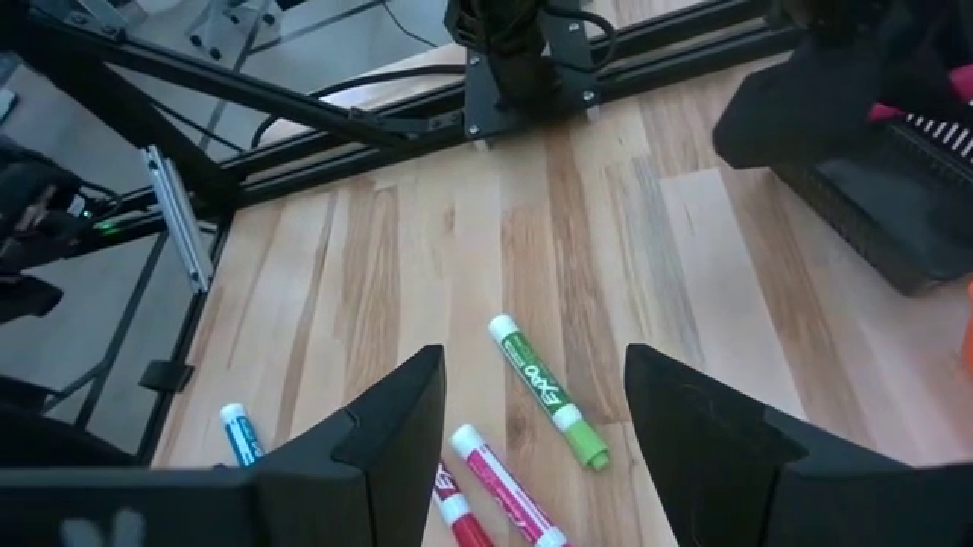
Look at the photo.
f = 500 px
Prompt: If the hand keeps moving straight where it points, how far until the fingertips are level with the pink marker located at (484,458)? Tell me briefly.
Response: 15.2 cm ahead.

Prompt: The pink marker located at (484,458), left or right of the fingertips, and how much? Tell me briefly.
Response: Around 1.3 cm left.

Prompt: What is the remaining forward travel for the fingers to reach the green marker located at (583,438)? Tell me briefly.
Response: 14.3 cm in the pointing direction.

